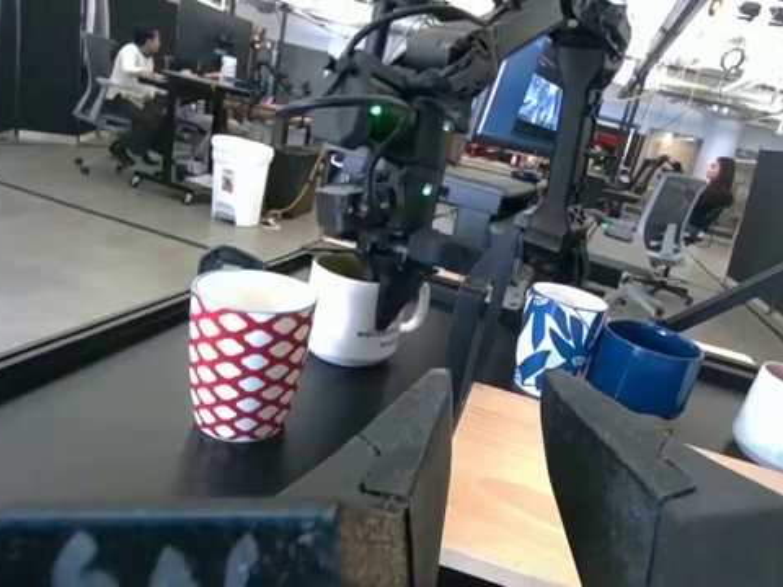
Would pulling the patterned mug located at (x=250, y=353) to the right bring it closer to the centre of the photo?
[A] yes [B] no
A
Scanning this image left to right, as in English, would you reach the patterned mug located at (x=250, y=353) after or before the centre?
[A] before [B] after
A
